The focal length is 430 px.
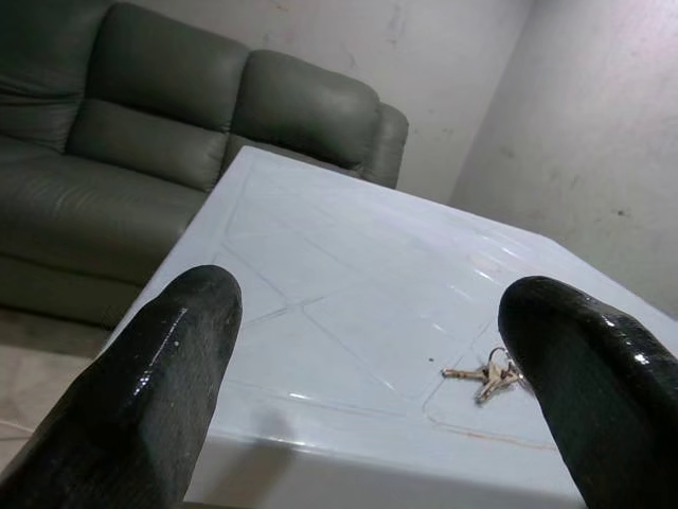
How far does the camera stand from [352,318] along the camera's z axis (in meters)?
0.337

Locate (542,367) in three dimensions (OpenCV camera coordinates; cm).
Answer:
(4.0, 2.3, 8.8)

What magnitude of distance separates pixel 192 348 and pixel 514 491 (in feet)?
0.698

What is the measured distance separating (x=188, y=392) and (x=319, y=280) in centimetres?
31.1

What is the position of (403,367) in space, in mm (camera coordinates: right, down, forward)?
(40, 77, 295)

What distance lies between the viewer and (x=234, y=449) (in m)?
0.189

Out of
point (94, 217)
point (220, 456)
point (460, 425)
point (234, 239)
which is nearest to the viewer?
point (220, 456)

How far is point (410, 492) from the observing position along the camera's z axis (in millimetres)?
206

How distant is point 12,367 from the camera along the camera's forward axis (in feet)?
3.444

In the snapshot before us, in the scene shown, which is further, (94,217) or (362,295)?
(94,217)

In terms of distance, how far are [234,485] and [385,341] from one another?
0.509 ft

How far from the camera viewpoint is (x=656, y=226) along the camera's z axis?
3.337 ft

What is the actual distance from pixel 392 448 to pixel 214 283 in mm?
168

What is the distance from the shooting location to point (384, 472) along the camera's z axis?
205 millimetres

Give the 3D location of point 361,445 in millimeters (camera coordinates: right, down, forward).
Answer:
(9, 95, 215)

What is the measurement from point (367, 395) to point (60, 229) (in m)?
1.018

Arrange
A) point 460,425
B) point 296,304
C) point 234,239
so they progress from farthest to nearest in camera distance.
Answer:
point 234,239, point 296,304, point 460,425

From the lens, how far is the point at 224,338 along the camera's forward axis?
9.1 cm

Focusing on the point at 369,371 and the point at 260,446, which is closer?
the point at 260,446

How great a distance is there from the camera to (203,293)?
8.5 centimetres

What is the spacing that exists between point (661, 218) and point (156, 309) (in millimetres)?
1213

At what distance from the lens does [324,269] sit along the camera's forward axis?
40.9 centimetres

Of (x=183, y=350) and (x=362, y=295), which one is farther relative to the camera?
(x=362, y=295)
